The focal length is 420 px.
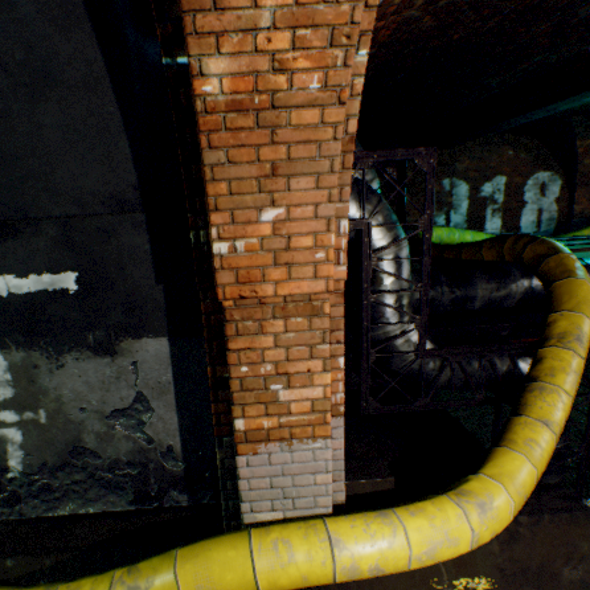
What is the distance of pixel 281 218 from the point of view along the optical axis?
7.98ft

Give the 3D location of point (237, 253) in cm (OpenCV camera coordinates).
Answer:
(-34, -23, 247)

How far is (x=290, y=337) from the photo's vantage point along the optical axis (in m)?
2.66

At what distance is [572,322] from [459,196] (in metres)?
9.79

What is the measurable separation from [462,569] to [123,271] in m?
3.57

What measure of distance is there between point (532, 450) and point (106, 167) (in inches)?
155

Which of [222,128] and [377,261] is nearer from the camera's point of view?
[222,128]

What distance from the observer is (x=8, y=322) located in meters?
3.02

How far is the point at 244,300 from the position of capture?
2579mm

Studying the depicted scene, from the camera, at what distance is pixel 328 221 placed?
2.48 m

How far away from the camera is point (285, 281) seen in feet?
8.38

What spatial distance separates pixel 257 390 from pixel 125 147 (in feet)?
5.84

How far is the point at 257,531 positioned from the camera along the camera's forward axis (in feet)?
8.70

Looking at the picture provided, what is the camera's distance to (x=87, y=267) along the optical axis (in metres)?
3.02

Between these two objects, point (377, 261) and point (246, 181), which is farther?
point (377, 261)

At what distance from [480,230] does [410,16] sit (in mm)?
10282

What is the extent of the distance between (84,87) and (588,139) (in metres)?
13.8

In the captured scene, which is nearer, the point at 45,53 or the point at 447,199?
the point at 45,53

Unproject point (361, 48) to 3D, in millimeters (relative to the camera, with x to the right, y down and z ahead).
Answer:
(303, -1170, 2239)

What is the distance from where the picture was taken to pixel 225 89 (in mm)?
1982

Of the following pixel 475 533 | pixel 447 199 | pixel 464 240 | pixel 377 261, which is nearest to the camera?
pixel 475 533

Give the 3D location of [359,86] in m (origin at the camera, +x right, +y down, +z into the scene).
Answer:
(0.31, -1.06, 2.37)

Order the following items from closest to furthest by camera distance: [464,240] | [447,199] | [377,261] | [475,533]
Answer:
[475,533] → [377,261] → [464,240] → [447,199]
